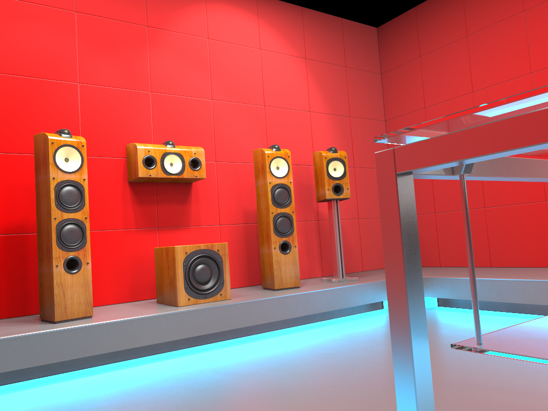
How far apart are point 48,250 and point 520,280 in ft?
9.13

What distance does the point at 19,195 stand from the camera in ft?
9.62

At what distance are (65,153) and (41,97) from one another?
28.1 inches

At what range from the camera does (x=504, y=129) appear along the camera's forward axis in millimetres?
354

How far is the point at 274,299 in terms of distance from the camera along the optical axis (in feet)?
9.74

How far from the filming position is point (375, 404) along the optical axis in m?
1.67

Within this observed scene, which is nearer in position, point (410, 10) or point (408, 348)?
point (408, 348)

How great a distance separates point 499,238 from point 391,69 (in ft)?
6.58

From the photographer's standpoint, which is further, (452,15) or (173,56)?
(452,15)

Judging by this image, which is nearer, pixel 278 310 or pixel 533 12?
pixel 278 310

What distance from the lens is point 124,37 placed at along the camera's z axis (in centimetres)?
342

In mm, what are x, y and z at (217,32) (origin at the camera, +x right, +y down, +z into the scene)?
(-460, -1405, 3864)

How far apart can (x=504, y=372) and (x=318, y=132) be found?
2836mm

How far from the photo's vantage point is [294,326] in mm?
3277

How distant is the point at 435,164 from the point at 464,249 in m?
4.10

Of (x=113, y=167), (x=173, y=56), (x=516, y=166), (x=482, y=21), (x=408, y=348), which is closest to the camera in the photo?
(x=408, y=348)

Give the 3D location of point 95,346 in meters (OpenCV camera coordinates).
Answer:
(-0.88, 0.70, 2.35)

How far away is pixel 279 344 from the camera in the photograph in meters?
2.75

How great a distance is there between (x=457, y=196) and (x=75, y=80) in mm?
3235

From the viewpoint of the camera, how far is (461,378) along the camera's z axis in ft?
6.22

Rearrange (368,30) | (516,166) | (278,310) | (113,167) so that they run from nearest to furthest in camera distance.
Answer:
(516,166), (278,310), (113,167), (368,30)

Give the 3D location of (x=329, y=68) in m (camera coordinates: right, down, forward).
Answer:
(0.53, -1.31, 4.54)

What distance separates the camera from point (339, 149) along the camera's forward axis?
14.8 feet
